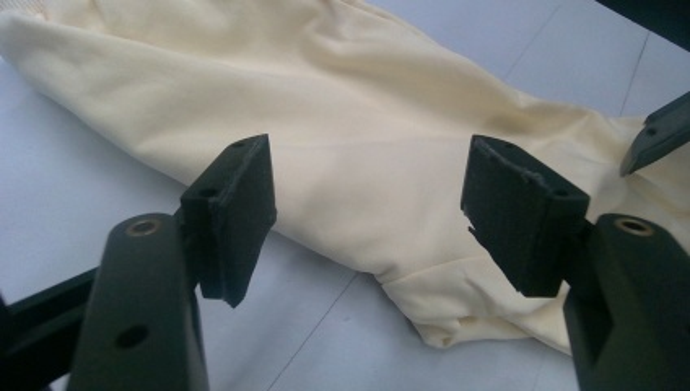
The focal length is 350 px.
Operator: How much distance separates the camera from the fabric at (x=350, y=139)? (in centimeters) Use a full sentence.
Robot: Looking through the camera, the fabric at (x=350, y=139) is about 18.0 centimeters away.
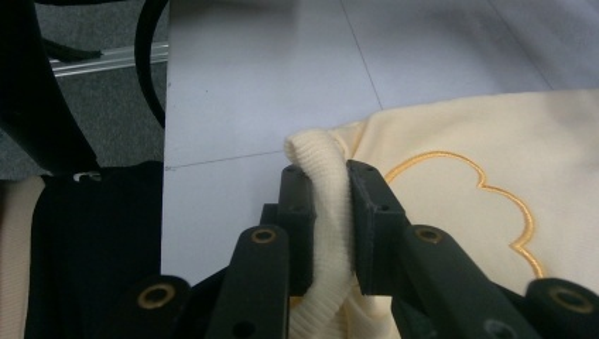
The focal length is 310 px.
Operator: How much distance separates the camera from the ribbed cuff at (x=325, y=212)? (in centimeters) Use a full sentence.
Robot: Looking through the camera, the ribbed cuff at (x=325, y=212) is about 8.7 centimeters away.
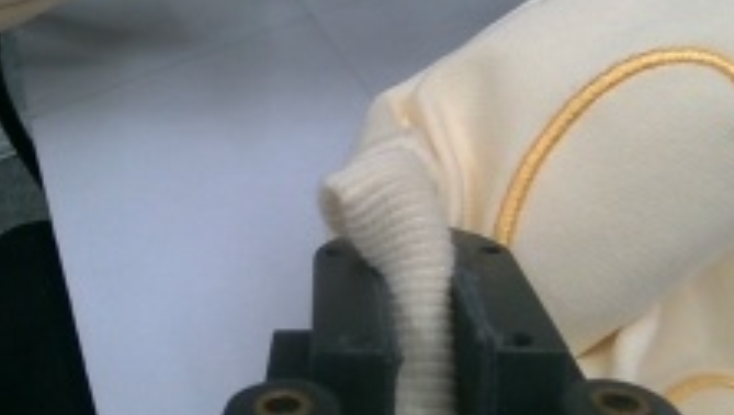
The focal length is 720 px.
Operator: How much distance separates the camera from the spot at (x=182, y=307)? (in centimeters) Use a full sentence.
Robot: Looking through the camera, the spot at (x=182, y=307) is about 19.6 centimeters away.
